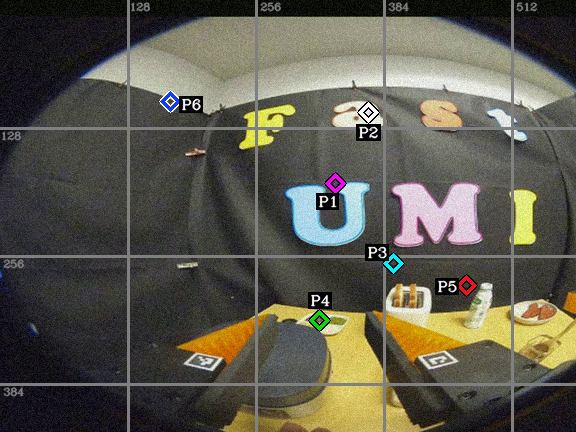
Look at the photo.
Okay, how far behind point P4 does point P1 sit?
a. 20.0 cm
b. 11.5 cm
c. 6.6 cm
a.
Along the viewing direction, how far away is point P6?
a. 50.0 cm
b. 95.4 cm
b.
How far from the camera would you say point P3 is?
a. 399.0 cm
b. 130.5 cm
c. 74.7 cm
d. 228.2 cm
c.
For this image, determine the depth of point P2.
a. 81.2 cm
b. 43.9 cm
a.
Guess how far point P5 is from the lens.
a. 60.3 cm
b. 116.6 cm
a.
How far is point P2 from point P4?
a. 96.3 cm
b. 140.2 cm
a.
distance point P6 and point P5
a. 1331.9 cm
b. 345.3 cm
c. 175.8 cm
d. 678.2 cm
c.
